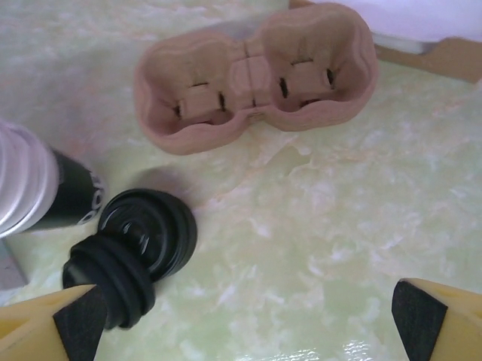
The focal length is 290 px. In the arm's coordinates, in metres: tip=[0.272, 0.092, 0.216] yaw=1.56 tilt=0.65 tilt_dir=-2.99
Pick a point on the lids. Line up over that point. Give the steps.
Lids: at (132, 256)
Spot straight below the gripper: (273, 258)
Offset right in the picture: about -0.116 m
Offset up in the picture: about 0.008 m
Picture right, in the arm's axes = (cos(yaw), sin(yaw)) = (cos(1.56), sin(1.56)) = (0.011, 1.000)
Picture up, in the arm's axes = (-sin(yaw), cos(yaw)) = (-1.000, 0.011)
Move = offset right * picture right + offset up * picture up = -0.116 * (0.011, 1.000) + 0.008 * (-1.000, 0.011) = (-0.009, -0.116) m
Goal = tip + move = (0.272, 0.092) + (-0.009, -0.116) = (0.263, -0.024) m
Distance to move = sqrt((-0.009)^2 + (-0.116)^2) = 0.116 m
Lined up already (within 0.02 m)? 0.116 >= 0.02, so no
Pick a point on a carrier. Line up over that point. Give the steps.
Carrier: at (256, 80)
Spot straight below the gripper: (273, 258)
Offset right in the picture: about -0.005 m
Offset up in the picture: about 0.155 m
Picture right, in the arm's axes = (cos(yaw), sin(yaw)) = (cos(1.56), sin(1.56)) = (0.011, 1.000)
Picture up, in the arm's axes = (-sin(yaw), cos(yaw)) = (-1.000, 0.011)
Move = offset right * picture right + offset up * picture up = -0.005 * (0.011, 1.000) + 0.155 * (-1.000, 0.011) = (-0.155, -0.003) m
Goal = tip + move = (0.272, 0.092) + (-0.155, -0.003) = (0.117, 0.089) m
Distance to move = sqrt((-0.155)^2 + (-0.003)^2) = 0.155 m
Lined up already (within 0.02 m)? 0.155 >= 0.02, so no
